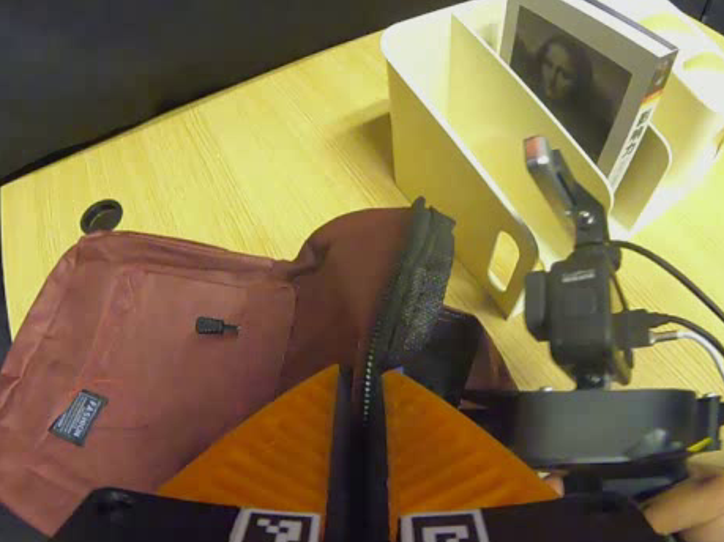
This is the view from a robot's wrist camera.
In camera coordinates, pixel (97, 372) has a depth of 329 millimeters.
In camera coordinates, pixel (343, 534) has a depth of 77 millimeters.
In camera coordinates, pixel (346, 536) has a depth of 78 millimeters.
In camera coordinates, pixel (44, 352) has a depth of 331 millimeters.
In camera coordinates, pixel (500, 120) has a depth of 430 millimeters.
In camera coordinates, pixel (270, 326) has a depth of 356 millimeters.
